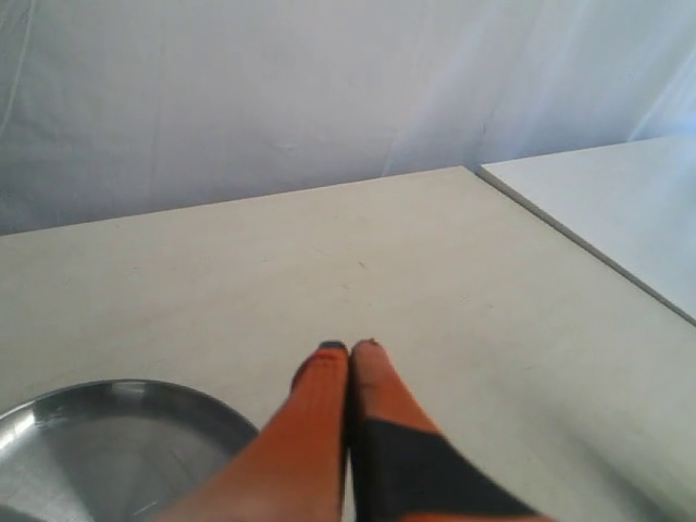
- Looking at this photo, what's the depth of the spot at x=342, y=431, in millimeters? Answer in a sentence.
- The z-distance from the camera to the spot at x=342, y=431 is 89 mm.
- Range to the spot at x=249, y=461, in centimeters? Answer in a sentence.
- Measured from the camera, the spot at x=249, y=461 is 7.1 cm away.
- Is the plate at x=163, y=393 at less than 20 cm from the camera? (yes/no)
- no
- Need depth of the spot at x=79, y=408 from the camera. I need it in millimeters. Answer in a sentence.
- Measured from the camera, the spot at x=79, y=408 is 446 mm away.
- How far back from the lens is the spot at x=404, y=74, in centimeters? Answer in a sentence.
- In camera coordinates, the spot at x=404, y=74 has a depth of 102.6 cm.
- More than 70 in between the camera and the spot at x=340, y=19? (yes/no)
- no
